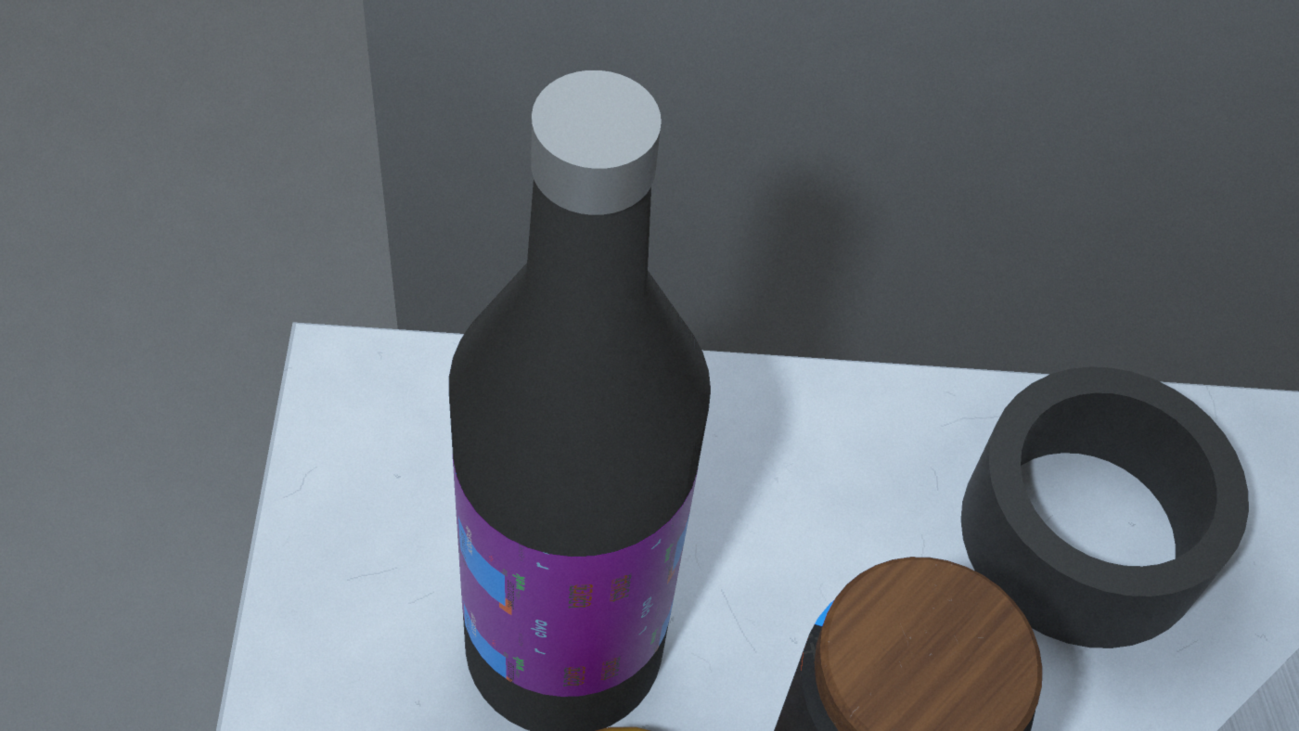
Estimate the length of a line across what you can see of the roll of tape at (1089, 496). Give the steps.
Actual span ≈ 9.8 cm
Opposite edges: (997, 421), (1204, 589)
Apparent span = √((1204 − 997)² + (589 − 421)²) = 267 px
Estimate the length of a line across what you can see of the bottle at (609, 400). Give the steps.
Actual span ≈ 7.4 cm
Opposite edges: (449, 400), (709, 400)
Apparent span = 709 − 449 = 260 px
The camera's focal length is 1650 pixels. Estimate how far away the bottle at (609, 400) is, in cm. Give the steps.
Depth = focal length × actual span ÷ apparent span = 1650 × 7.4 ÷ 260 = 47.0 cm
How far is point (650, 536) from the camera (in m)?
0.49
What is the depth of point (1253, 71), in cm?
93.1
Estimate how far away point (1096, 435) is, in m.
0.68
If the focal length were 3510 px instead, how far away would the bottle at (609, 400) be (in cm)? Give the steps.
Depth = focal length × actual span ÷ apparent span = 3510 × 7.4 ÷ 260 = 99.9 cm
